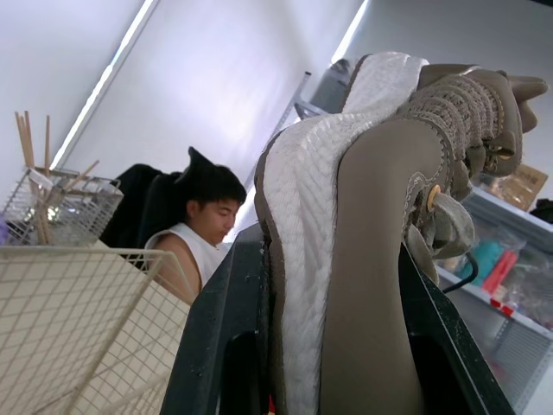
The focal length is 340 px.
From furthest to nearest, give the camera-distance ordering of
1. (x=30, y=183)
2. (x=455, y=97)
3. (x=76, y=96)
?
(x=76, y=96) → (x=30, y=183) → (x=455, y=97)

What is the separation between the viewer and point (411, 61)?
0.465 ft

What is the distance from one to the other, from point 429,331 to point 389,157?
0.118 feet

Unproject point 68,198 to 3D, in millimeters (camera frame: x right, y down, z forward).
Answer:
(-377, -16, 606)

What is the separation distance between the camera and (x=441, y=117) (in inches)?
4.32

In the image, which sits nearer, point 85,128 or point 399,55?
point 399,55

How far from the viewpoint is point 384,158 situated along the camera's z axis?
7.3 cm

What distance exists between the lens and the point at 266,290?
0.064 m

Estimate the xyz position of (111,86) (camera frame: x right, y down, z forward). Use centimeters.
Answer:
(-49.7, -35.7, 100.1)

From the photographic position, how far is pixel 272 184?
7.2 centimetres

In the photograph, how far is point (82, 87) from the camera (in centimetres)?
93.7

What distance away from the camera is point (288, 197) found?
0.231 ft

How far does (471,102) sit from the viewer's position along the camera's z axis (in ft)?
0.393

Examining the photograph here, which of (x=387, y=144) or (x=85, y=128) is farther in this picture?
(x=85, y=128)

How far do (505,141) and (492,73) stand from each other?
3.0cm

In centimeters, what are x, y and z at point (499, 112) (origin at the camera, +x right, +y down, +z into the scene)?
(8.5, -3.6, 12.9)

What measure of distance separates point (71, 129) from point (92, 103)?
0.097m

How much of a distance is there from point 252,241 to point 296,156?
2.1 cm

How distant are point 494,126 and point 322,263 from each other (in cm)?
10.6

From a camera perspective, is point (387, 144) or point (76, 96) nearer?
point (387, 144)

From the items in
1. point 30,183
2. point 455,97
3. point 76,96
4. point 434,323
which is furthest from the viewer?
point 76,96

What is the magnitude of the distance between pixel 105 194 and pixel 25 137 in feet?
0.555

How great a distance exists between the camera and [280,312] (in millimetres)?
63
